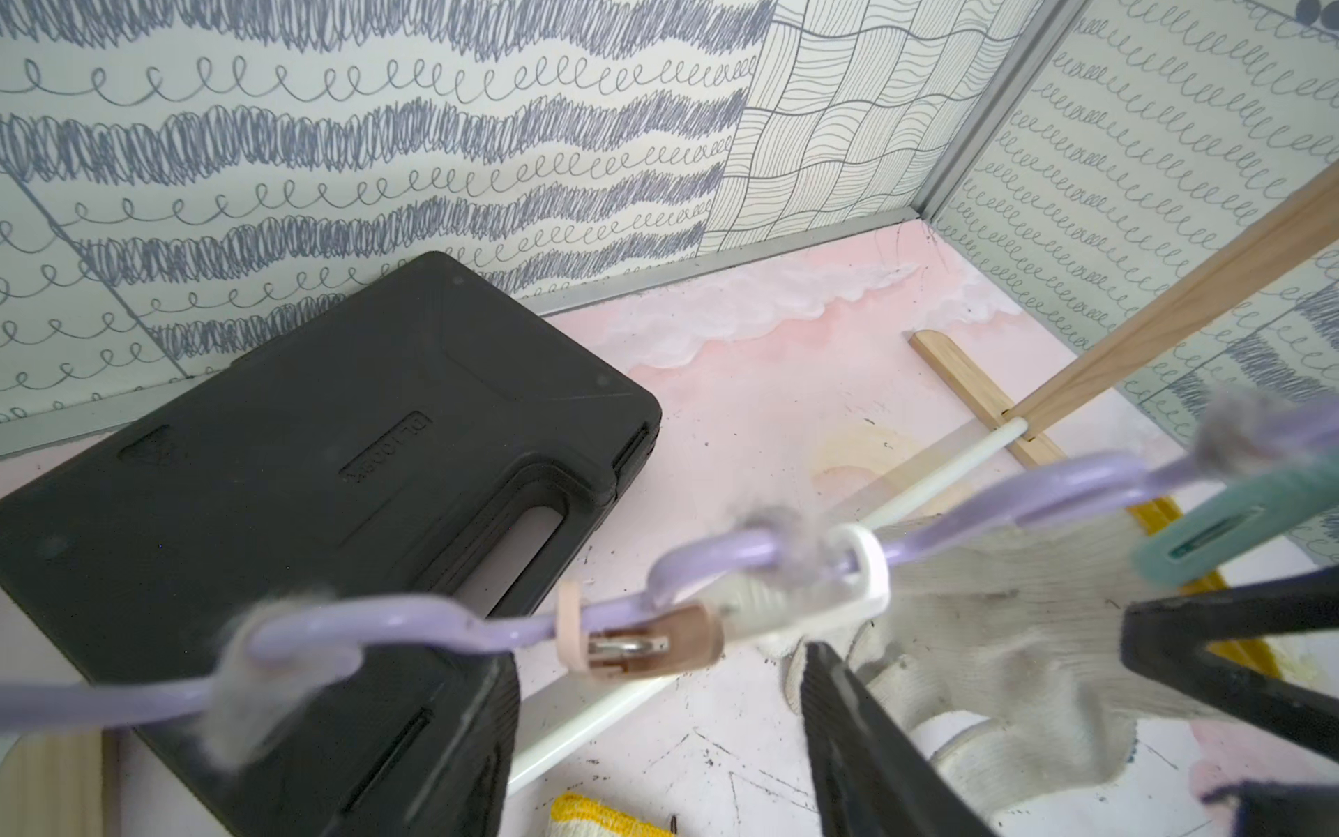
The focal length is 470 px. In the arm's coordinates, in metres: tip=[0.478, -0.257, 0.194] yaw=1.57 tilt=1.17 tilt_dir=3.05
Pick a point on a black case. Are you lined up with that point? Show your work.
Black case: pixel (351, 463)
Going straight down, the gripper lands at: (590, 758)
Offset right in the picture ≈ -0.124 m
Offset up in the picture ≈ 0.097 m
Picture right, in the arm's axes = (cos(yaw), sin(yaw)) = (cos(1.57), sin(1.57)) = (0.001, 1.000)
Picture up, in the arm's axes = (-sin(yaw), cos(yaw)) = (-1.000, 0.001)
Move = offset right × picture right + offset up × picture up = -0.124 × (0.001, 1.000) + 0.097 × (-1.000, 0.001) = (-0.097, -0.124) m
Target = tip + move = (0.478, -0.257) + (-0.097, -0.124) = (0.381, -0.381) m
Distance to move = √((-0.097)² + (-0.124)²) = 0.157 m
Lined up (within 0.02 m)? 0.157 ≥ 0.02, so no
